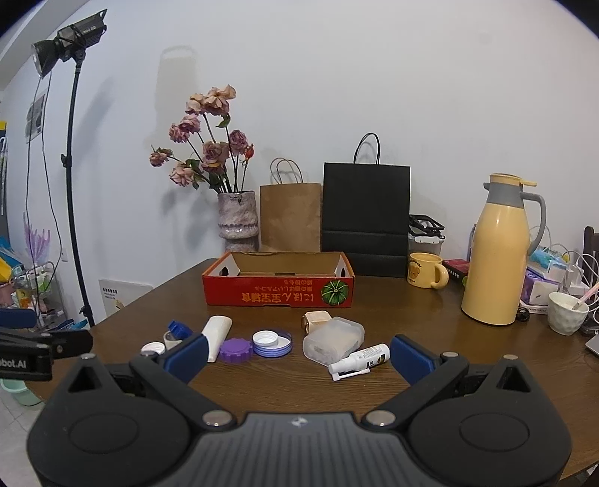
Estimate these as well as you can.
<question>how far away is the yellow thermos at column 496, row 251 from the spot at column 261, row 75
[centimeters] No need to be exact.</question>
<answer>90</answer>
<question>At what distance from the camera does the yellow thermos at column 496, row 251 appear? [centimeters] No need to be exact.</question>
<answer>45</answer>
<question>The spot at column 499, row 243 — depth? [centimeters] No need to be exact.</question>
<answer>45</answer>
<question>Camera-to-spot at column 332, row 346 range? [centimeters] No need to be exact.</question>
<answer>39</answer>
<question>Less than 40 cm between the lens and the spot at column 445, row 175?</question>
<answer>no</answer>
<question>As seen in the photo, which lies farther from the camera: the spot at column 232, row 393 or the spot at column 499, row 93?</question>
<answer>spot at column 499, row 93</answer>
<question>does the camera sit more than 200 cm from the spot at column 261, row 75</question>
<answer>no</answer>
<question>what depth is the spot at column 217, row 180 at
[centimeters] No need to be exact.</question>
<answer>83</answer>
